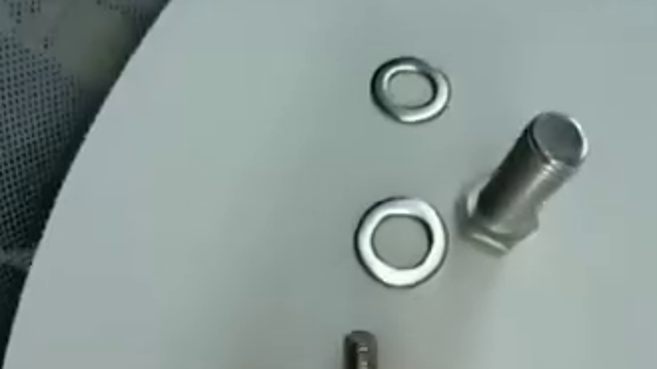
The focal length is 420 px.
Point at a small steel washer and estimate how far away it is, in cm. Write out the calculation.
Location: (414, 210)
Edge pixels: (356, 243), (446, 243)
Apparent size = 446 - 356 = 90 px
Physical size ≈ 3.6 cm
Depth = focal length · physical size / apparent size = 420 · 3.6 / 90 = 16.8 cm
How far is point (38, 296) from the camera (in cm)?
15.9
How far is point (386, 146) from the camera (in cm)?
18.2
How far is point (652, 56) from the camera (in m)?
0.203
